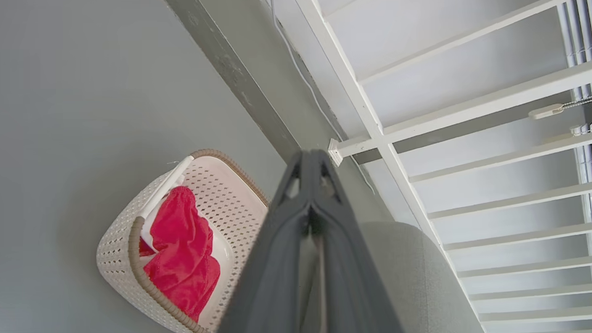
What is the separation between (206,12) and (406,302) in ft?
2.421

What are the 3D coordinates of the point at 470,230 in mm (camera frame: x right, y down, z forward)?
(680, 250, 1175)

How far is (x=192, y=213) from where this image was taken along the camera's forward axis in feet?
1.535

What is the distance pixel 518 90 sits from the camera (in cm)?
72.5

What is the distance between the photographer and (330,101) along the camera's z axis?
3.723 ft

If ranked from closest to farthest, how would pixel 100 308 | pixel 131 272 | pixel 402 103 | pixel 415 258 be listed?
pixel 131 272, pixel 100 308, pixel 415 258, pixel 402 103

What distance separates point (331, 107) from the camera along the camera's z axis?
1145 millimetres

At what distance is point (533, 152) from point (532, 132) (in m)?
0.194

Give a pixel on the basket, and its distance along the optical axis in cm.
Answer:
(121, 246), 35.6 cm

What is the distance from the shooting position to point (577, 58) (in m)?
0.689

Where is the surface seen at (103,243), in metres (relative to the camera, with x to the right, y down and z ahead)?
(-0.257, 0.103, 0.409)

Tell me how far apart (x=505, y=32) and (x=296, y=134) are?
69.1cm

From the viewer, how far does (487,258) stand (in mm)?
1216

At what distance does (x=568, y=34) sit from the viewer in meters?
0.662

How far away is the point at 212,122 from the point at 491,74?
884 mm

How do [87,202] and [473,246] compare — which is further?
[473,246]

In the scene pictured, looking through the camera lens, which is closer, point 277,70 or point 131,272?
point 131,272

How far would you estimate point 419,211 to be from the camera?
1066mm
